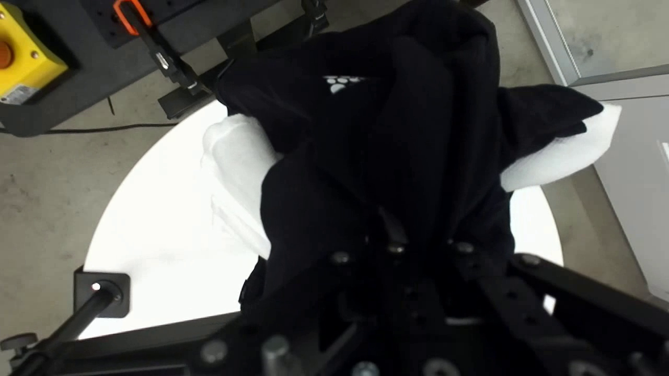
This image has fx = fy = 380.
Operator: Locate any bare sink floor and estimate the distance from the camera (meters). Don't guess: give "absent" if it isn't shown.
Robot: absent
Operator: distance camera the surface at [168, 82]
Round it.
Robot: roughly 1.3 meters
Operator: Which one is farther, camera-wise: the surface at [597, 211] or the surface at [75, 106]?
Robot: the surface at [597, 211]
